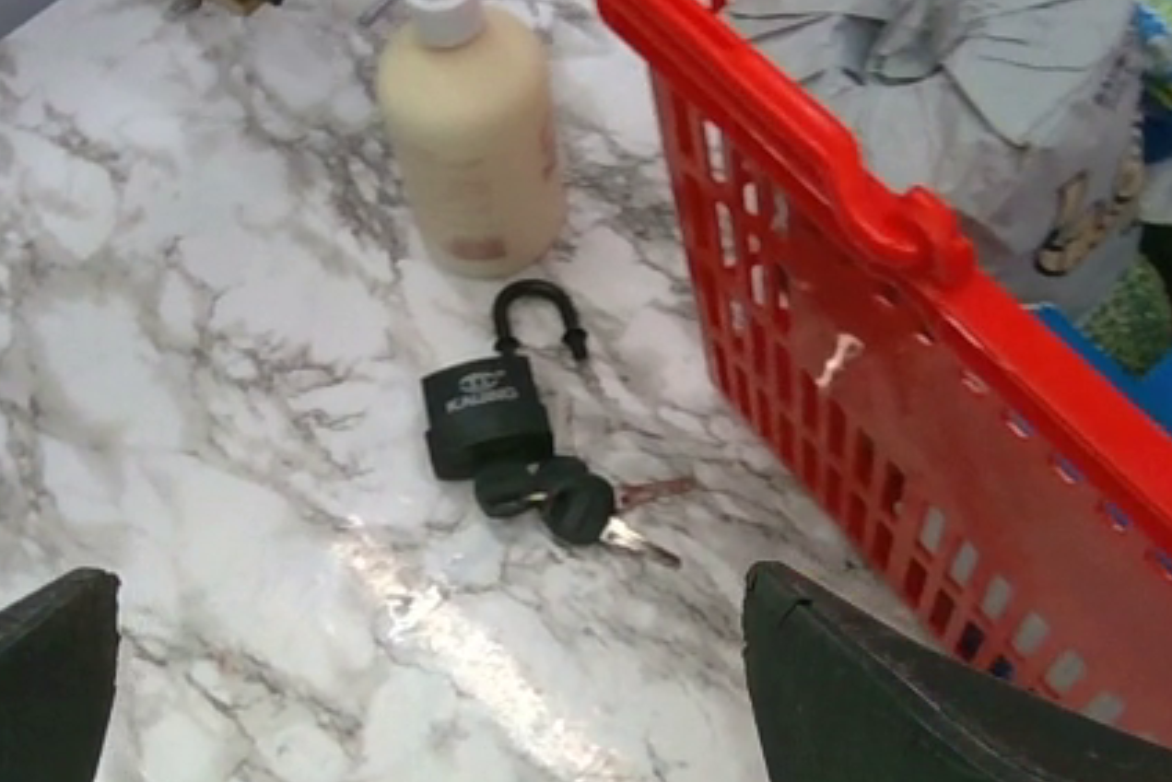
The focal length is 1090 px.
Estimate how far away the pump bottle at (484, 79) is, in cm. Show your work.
True size ≈ 7.7 cm
Opposite edges: (378, 94), (550, 71)
Size in pixels = sqrt((550 - 378)^2 + (94 - 71)^2) = 174 px
Distance = focal length * true size / size in pixels = 1090 * 7.7 / 174 = 48.2 cm
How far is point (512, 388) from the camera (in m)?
0.497
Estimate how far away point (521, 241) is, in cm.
53.6
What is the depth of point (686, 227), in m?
0.404
